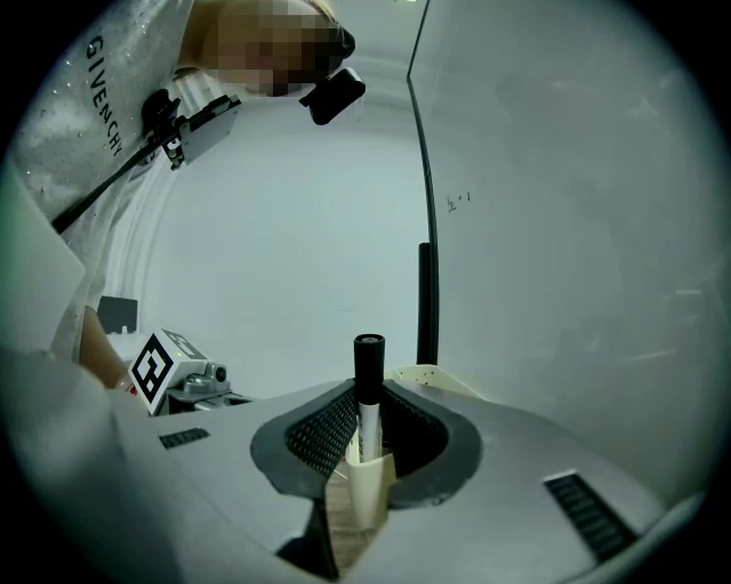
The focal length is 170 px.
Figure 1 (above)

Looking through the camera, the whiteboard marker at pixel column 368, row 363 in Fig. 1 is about 0.10 meters away.
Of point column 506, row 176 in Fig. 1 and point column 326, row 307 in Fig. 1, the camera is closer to point column 506, row 176 in Fig. 1.
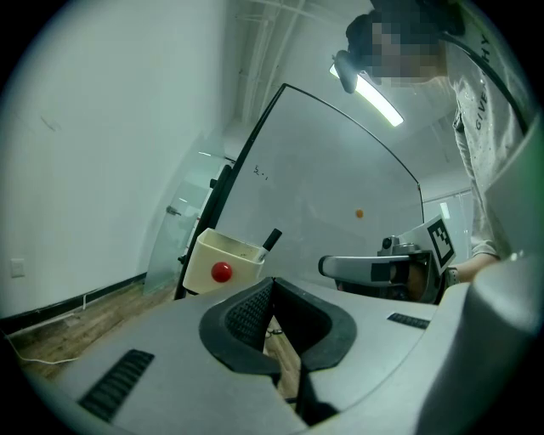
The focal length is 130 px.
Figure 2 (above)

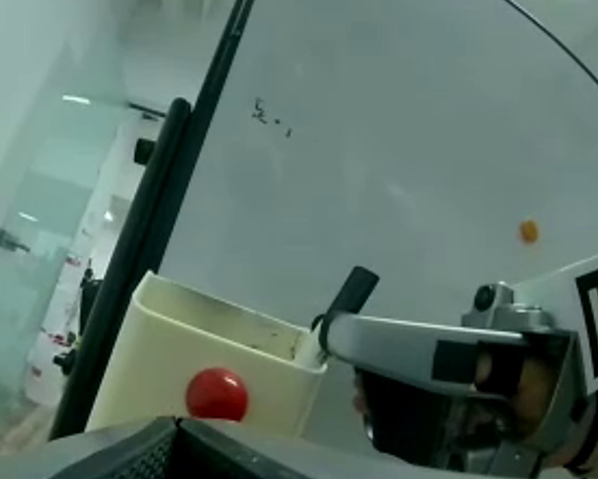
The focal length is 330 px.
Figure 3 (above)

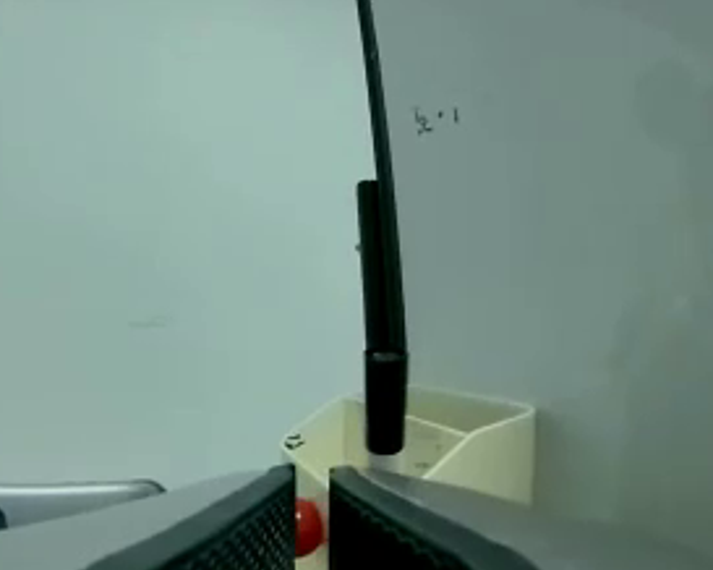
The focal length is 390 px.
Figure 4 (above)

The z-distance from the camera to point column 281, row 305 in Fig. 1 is 1.05 meters.
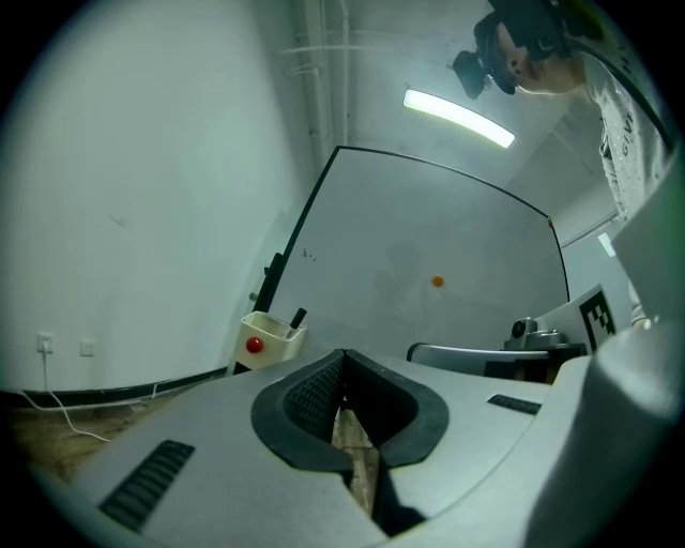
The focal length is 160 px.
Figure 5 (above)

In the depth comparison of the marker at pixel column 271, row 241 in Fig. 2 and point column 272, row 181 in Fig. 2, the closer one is the marker at pixel column 271, row 241 in Fig. 2.
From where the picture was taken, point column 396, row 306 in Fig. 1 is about 1.13 meters away.
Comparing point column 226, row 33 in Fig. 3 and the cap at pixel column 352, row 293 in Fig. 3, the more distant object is point column 226, row 33 in Fig. 3.
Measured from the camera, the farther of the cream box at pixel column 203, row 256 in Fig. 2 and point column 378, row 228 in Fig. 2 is point column 378, row 228 in Fig. 2.
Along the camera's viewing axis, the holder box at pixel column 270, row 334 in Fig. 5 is 0.30 meters out.
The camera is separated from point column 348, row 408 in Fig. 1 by 0.09 meters.
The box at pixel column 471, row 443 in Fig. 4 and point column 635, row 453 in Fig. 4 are 0.08 meters apart.
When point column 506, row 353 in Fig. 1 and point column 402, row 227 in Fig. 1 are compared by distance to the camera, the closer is point column 506, row 353 in Fig. 1.
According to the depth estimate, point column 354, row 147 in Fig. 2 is 0.50 meters from the camera.
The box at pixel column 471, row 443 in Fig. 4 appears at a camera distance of 0.18 meters.
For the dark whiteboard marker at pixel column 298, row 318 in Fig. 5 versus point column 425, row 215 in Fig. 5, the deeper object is point column 425, row 215 in Fig. 5.
